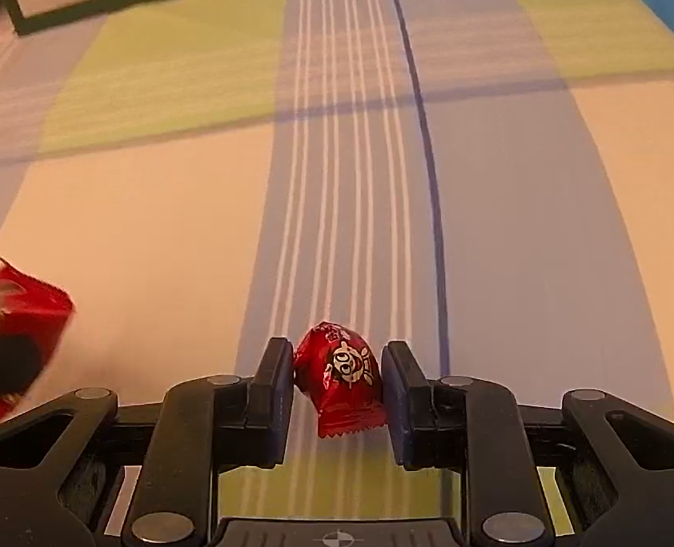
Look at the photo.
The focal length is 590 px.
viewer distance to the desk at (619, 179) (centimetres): 23
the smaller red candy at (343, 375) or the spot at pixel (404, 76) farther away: spot at pixel (404, 76)
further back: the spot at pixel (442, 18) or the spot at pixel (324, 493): spot at pixel (442, 18)
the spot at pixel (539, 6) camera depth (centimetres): 33
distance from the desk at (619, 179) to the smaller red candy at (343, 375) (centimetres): 17
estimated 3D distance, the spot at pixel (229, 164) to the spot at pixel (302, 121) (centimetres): 4
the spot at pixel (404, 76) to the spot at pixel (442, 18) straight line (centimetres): 7
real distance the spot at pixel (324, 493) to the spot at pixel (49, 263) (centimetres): 17
